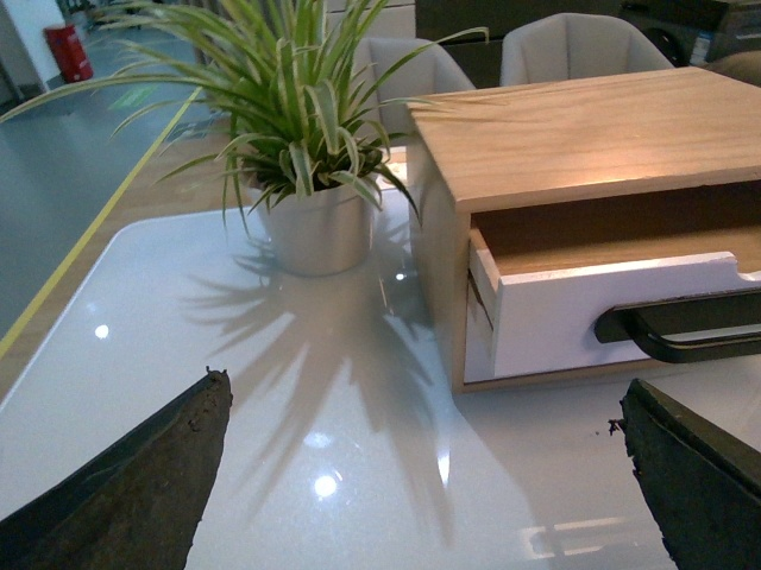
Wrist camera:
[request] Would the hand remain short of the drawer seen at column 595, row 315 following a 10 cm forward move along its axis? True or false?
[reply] true
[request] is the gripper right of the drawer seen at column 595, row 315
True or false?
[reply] false
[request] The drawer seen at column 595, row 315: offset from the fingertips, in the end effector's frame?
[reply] right: 12.4 cm, then down: 8.9 cm, then forward: 16.8 cm
